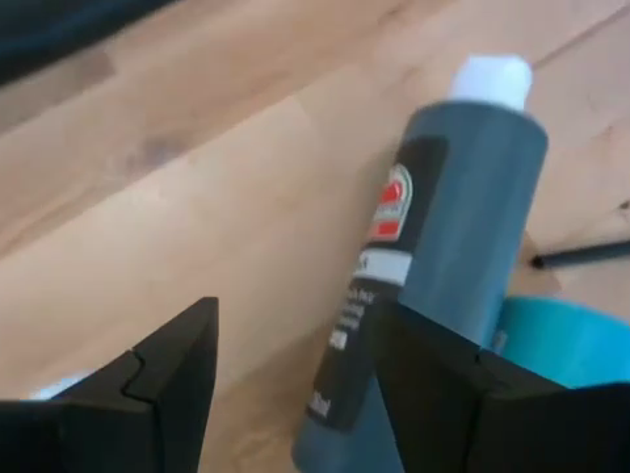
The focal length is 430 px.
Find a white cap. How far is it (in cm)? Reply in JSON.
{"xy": [494, 79], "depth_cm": 15.4}
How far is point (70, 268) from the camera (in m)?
0.164
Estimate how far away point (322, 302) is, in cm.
17.4
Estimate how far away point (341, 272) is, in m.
0.176
